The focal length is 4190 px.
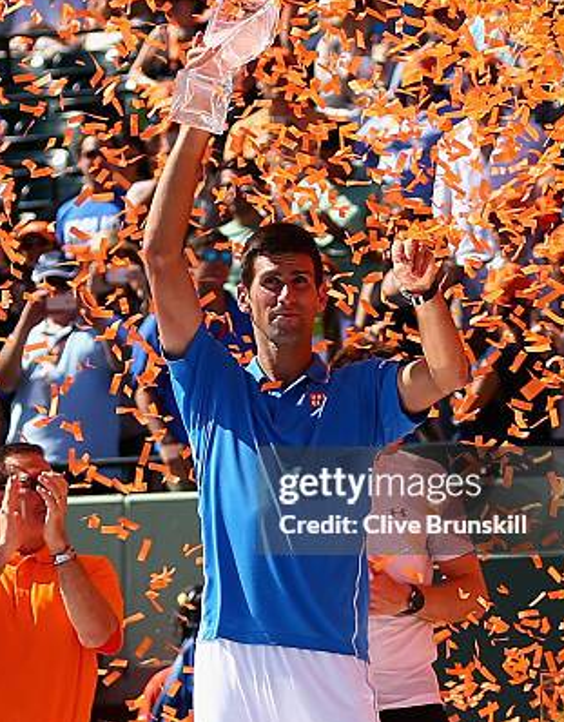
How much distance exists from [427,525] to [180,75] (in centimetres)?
251

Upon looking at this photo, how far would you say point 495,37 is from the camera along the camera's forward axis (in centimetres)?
1461

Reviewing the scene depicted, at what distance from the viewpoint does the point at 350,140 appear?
15687mm

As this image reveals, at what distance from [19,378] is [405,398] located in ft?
18.9

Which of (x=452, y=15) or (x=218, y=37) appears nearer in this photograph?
(x=218, y=37)

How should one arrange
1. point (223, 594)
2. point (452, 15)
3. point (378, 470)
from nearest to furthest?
point (223, 594), point (378, 470), point (452, 15)

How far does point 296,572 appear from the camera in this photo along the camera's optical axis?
9.73 metres

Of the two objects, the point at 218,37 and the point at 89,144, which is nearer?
the point at 218,37

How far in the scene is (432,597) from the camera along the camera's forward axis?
1164 centimetres

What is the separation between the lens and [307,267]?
10162mm

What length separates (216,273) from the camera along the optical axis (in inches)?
587

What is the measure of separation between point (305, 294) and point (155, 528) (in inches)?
167

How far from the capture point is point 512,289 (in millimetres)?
14350

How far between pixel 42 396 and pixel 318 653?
588 centimetres

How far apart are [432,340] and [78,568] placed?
5.89 ft

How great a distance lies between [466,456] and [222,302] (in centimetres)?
123

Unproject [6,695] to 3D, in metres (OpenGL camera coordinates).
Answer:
(-0.74, -0.89, -11.18)

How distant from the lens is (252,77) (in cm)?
1539

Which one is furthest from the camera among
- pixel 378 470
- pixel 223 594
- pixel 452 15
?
pixel 452 15

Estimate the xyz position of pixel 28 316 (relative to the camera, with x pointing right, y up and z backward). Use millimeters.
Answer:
(-954, 167, -15733)

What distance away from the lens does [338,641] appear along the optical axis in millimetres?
9695

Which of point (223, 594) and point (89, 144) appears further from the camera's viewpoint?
point (89, 144)

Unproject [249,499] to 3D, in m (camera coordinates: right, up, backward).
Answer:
(-0.08, -0.33, -9.89)
